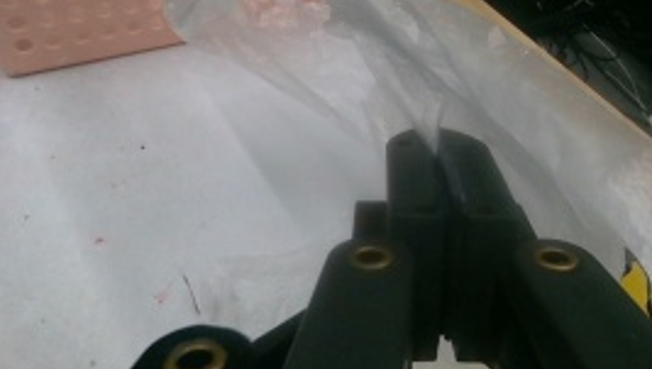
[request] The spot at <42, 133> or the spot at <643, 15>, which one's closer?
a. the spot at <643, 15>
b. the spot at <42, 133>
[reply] b
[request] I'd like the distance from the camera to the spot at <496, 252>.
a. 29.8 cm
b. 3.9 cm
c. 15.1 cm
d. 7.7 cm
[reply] d
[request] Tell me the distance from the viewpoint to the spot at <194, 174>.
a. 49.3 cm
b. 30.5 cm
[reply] b
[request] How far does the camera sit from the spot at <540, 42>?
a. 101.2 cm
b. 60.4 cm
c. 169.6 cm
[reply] c
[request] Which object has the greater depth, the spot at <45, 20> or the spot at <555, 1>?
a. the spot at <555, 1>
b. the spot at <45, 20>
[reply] a
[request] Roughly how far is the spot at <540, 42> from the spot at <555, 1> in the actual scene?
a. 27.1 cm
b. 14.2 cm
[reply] b
